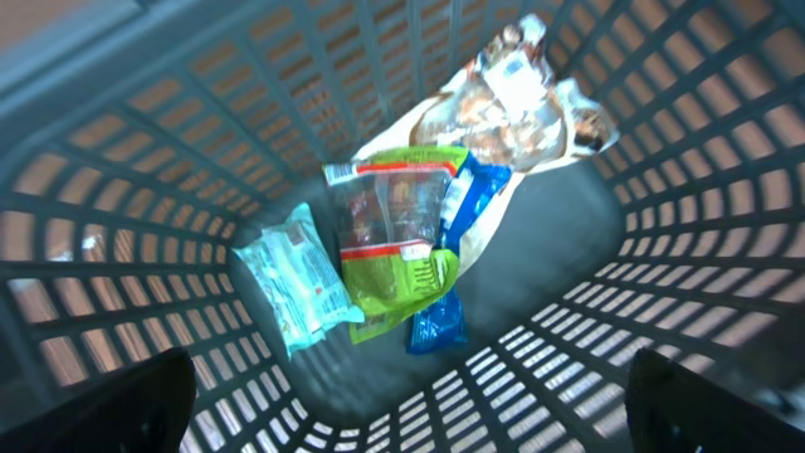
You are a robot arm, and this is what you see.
[request] If the grey slatted basket seen at [171, 126] were pushed directly toward the centre of the photo, which way would it move in the image, left or right?
[reply] Right
[request] Suppose the picture is shown in a mirror. Does the grey slatted basket seen at [171, 126] then appear on the right?
[reply] Yes
